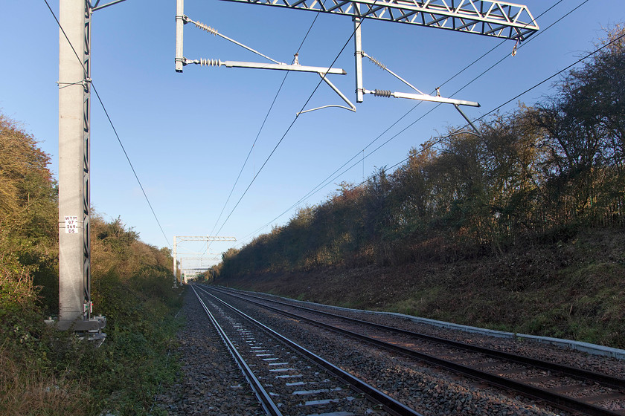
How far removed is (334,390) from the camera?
705 centimetres

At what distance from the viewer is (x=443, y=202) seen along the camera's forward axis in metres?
25.3

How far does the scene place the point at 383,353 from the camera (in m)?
9.98

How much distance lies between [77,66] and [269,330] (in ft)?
34.1

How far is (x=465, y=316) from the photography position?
48.5ft

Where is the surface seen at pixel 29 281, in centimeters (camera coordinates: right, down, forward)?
(-644, 168, 907)

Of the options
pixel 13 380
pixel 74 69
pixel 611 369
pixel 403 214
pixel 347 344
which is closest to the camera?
pixel 13 380

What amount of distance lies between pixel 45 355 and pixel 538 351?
10136mm

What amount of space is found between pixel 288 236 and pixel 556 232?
150 ft

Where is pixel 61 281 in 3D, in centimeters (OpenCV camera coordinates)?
(-553, 163, 878)

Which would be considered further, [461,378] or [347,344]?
[347,344]

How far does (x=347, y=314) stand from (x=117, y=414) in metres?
15.2

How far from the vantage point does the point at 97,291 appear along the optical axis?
1187 centimetres

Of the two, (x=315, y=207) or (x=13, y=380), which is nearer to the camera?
(x=13, y=380)

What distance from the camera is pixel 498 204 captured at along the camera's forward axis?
19.8 metres

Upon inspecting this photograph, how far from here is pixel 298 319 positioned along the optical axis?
1855 cm

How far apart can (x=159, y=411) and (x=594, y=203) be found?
1645 cm

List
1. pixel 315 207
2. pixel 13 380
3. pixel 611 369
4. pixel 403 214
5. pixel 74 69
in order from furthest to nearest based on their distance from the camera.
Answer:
pixel 315 207, pixel 403 214, pixel 74 69, pixel 611 369, pixel 13 380

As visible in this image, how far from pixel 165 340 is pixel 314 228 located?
3729cm

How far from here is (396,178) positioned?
98.1 feet

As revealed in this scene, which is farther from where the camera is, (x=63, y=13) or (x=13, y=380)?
(x=63, y=13)

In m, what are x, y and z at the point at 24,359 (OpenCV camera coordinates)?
(-4.70, 2.48, 6.50)

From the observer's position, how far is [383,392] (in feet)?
21.9
